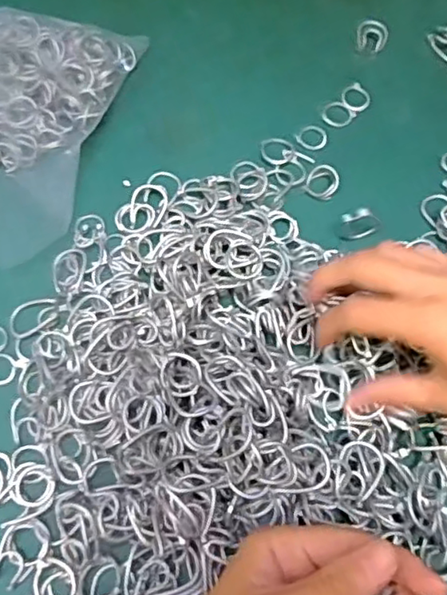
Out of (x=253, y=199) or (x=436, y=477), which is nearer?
(x=436, y=477)

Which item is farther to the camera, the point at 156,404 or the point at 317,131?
the point at 317,131

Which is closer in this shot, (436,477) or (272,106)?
(436,477)

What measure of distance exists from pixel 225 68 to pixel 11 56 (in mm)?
147

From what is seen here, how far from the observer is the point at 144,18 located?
1.480ft

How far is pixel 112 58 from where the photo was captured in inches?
16.53

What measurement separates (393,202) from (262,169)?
0.088m

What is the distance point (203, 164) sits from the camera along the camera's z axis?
412mm

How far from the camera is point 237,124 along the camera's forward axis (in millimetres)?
425

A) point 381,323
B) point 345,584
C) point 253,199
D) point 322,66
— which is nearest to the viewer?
point 345,584

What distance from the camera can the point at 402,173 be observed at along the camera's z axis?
0.416 m

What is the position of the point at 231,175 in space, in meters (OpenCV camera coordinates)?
(0.005, -0.080, 0.407)

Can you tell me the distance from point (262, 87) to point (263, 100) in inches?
0.47

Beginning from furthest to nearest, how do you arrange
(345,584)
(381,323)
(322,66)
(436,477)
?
(322,66)
(436,477)
(381,323)
(345,584)

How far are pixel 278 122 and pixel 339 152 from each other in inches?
1.84

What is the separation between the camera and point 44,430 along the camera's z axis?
340mm

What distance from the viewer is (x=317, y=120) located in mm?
428

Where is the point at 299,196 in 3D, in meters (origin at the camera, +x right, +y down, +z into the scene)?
(0.049, -0.066, 0.402)

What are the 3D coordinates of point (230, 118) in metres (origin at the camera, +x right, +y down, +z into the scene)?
(0.004, -0.124, 0.428)

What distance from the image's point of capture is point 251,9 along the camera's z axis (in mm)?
462

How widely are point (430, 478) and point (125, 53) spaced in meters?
0.333

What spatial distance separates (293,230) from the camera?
15.39 inches

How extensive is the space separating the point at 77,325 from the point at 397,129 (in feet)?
0.832
